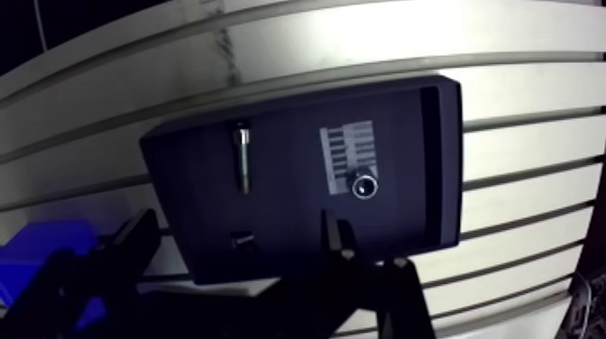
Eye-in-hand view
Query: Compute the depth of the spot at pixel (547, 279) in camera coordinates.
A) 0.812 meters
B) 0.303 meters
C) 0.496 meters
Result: B
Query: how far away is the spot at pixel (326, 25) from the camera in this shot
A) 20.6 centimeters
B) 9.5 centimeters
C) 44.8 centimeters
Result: A
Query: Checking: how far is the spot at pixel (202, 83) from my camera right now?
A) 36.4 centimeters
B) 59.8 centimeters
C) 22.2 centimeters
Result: C
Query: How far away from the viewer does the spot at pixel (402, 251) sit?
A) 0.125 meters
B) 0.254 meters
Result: B
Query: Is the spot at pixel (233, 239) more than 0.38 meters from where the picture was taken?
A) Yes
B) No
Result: B
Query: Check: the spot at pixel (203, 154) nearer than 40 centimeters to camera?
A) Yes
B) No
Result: A
